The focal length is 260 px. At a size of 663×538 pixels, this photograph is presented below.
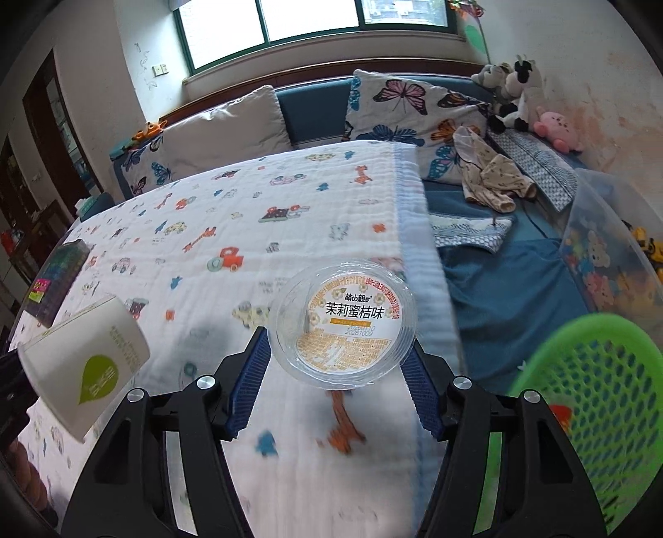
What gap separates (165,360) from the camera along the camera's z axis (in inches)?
6.97

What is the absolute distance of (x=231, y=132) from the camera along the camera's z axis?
0.91 metres

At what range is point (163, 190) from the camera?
449 millimetres

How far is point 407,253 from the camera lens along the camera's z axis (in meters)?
0.21

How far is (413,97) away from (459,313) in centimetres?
82.1

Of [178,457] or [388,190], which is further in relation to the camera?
[388,190]

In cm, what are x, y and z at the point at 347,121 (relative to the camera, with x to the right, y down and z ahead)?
(5.8, -59.3, 92.2)

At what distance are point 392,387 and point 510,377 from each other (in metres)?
0.40

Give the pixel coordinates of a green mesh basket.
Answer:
(589, 397)

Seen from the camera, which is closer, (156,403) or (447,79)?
(156,403)

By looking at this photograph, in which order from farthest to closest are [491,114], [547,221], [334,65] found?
1. [334,65]
2. [491,114]
3. [547,221]

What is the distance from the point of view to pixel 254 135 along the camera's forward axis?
92.5cm

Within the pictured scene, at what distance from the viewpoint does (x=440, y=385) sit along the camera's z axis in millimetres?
76

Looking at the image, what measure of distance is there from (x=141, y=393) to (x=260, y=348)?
55 millimetres

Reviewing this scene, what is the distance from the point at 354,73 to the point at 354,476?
1.18m

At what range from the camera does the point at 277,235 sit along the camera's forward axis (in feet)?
0.86

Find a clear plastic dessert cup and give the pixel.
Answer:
(344, 323)

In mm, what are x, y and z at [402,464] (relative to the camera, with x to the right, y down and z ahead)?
(39, 111, 109)

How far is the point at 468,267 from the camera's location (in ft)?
1.80
